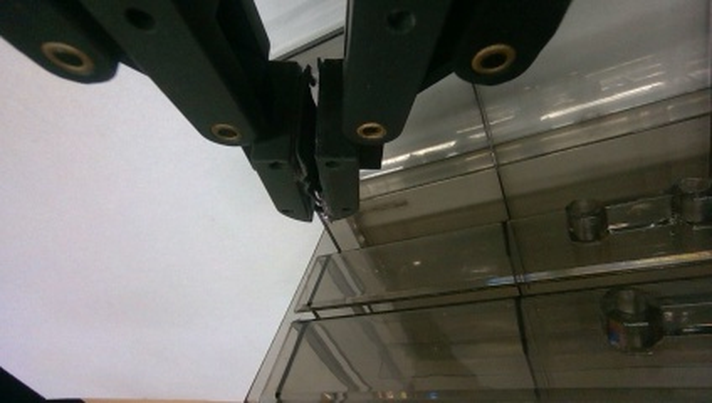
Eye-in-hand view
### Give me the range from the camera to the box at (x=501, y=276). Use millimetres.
About 110 millimetres.

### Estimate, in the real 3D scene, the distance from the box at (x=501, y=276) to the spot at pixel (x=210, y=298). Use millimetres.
roughly 225 millimetres

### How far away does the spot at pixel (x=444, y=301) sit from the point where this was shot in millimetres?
Maybe 113 millimetres.

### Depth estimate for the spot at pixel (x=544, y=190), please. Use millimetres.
Somewhere near 158 millimetres.

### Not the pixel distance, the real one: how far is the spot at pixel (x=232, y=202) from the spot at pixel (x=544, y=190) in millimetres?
About 162 millimetres apart.

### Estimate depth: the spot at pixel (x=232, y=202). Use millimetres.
Estimated at 209 millimetres.

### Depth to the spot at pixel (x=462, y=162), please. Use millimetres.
It's roughly 161 millimetres from the lens.

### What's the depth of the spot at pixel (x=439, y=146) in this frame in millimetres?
That's 160 millimetres.

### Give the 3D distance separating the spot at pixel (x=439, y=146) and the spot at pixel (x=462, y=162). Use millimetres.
Looks like 13 millimetres.

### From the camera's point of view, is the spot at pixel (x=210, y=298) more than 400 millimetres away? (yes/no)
no

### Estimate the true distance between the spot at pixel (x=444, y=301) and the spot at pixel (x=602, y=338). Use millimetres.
Around 42 millimetres, point to point.

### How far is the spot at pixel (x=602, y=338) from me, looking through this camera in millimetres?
Somewhere near 84 millimetres.

